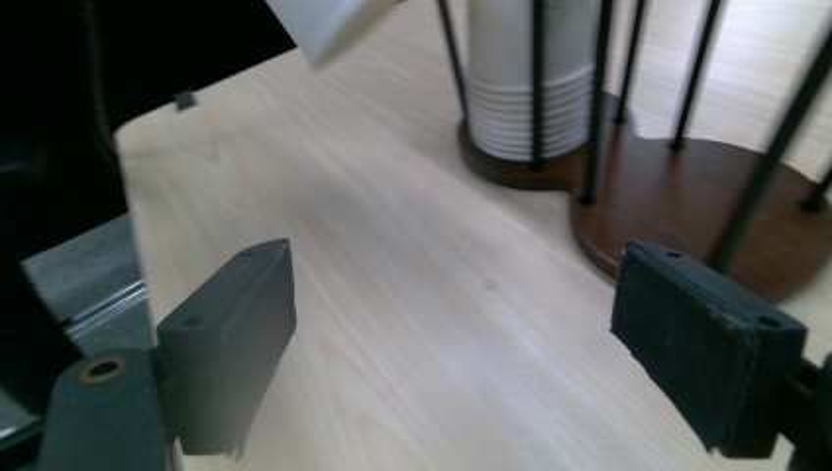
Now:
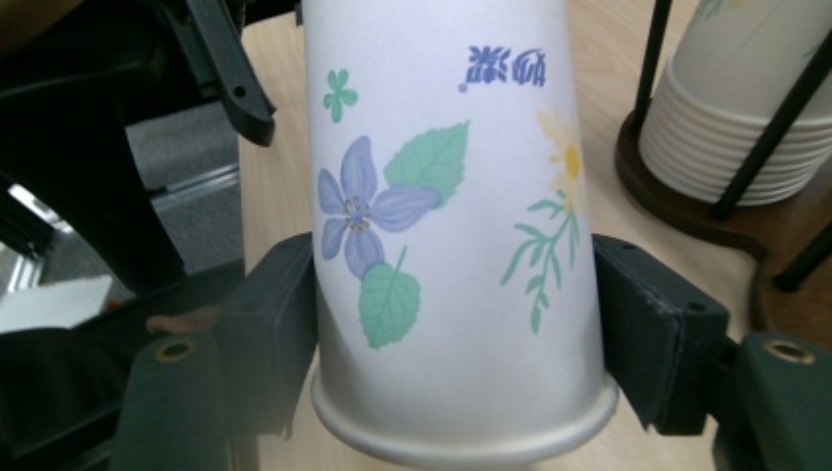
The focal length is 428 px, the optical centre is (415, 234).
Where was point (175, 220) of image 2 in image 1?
[88, 348]
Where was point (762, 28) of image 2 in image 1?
[500, 24]
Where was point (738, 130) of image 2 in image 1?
[518, 98]
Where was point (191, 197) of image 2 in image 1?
[103, 320]
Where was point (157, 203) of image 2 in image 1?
[66, 333]
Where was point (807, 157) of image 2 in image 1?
[571, 109]
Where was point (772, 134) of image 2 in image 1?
[534, 96]
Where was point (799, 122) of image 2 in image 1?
[548, 83]
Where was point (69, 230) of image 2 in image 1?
out of view
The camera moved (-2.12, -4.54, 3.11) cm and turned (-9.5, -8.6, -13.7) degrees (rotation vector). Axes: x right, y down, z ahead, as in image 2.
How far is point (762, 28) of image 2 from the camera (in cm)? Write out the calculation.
Same point in image 1: (500, 24)
Lens distortion: small
Corrected for the turn = (500, 24) rotated by (9.5, 8.6, 13.7) degrees = (647, -47)
Disparity in x = 647 - 762 = -115 px
Pixels from centre = 647 - 415 = 232 px
Depth = (focal length · move right - pixels from centre · move ahead) / disparity = (428 · (-2.12) - 232 · 3.11) / (-115) = (-907.36 - 721.52) / (-115) = -1628.88 / (-115) = 14.2 cm
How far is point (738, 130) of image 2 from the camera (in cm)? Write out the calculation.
Same point in image 1: (518, 98)
Lens distortion: small
Corrected for the turn = (518, 98) rotated by (9.5, 8.6, 13.7) degrees = (641, 46)
Disparity in x = 641 - 738 = -97 px
Pixels from centre = 641 - 415 = 226 px
Depth = (focal length · move right - pixels from centre · move ahead) / disparity = (428 · (-2.12) - 226 · 3.11) / (-97) = (-907.36 - 702.86) / (-97) = -1610.22 / (-97) = 16.6 cm
